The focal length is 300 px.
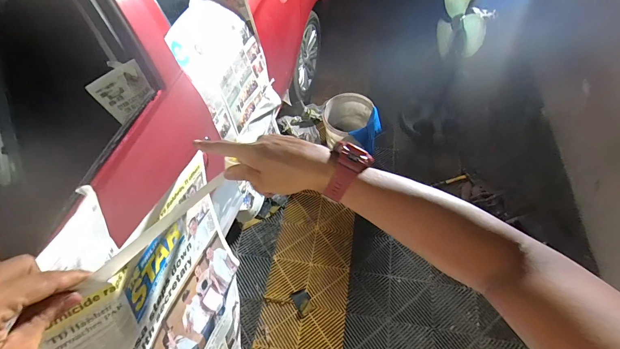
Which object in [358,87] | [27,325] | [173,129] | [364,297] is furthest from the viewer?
[358,87]

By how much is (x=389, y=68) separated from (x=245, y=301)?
5.383 feet

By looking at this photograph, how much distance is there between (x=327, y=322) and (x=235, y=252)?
0.577 metres

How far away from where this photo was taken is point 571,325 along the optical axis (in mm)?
249

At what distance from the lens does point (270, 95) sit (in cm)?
134.9

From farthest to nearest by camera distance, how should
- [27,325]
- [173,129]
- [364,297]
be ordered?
[364,297]
[173,129]
[27,325]

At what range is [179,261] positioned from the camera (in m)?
0.458

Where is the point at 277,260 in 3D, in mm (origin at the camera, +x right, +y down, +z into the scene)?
(-167, 445, 1572)

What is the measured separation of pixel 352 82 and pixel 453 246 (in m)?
2.010

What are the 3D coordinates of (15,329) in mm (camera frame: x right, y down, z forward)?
(-223, 117, 230)

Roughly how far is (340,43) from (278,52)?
0.830m

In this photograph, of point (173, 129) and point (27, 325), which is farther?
point (173, 129)

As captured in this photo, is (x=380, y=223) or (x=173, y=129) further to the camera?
(x=173, y=129)

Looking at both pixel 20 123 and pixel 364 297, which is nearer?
pixel 20 123

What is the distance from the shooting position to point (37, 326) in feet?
0.791

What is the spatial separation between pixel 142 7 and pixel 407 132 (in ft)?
5.689

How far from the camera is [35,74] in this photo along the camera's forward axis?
953 mm

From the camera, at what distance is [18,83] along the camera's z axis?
94.2 cm

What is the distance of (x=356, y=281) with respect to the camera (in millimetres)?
1509

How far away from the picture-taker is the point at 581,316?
0.246 meters

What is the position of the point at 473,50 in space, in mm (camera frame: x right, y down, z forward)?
(804, -612, 1492)

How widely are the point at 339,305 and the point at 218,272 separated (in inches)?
40.93

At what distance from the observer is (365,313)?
1.439 meters
